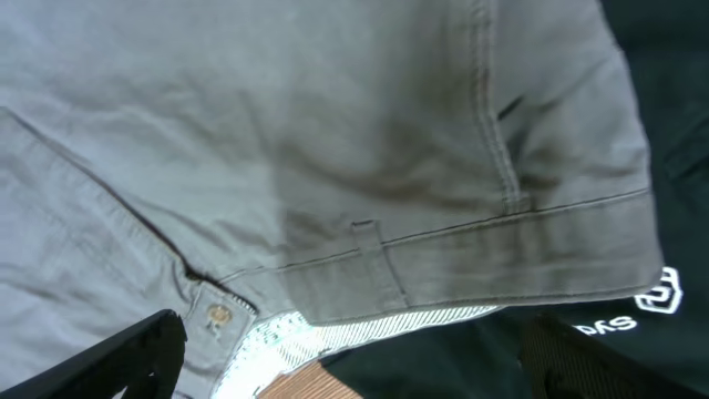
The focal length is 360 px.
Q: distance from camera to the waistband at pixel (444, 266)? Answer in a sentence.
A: The waistband at pixel (444, 266) appears at a camera distance of 19 cm.
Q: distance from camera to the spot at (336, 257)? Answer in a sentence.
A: Looking through the camera, the spot at (336, 257) is about 20 cm away.
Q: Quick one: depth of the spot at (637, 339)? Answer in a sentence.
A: The spot at (637, 339) appears at a camera distance of 17 cm.
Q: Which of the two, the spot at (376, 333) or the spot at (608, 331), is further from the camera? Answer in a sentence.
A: Of the spot at (376, 333) and the spot at (608, 331), the camera is farther from the spot at (376, 333).
